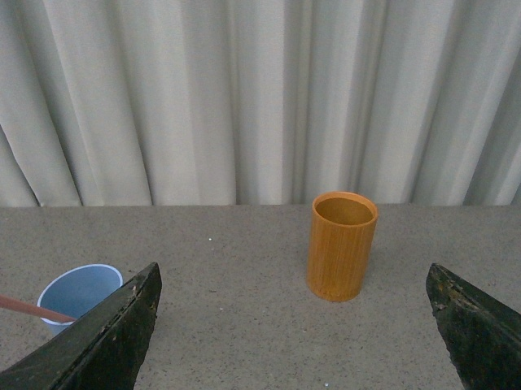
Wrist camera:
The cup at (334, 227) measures 73 millimetres across.
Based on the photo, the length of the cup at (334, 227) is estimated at 143 millimetres.
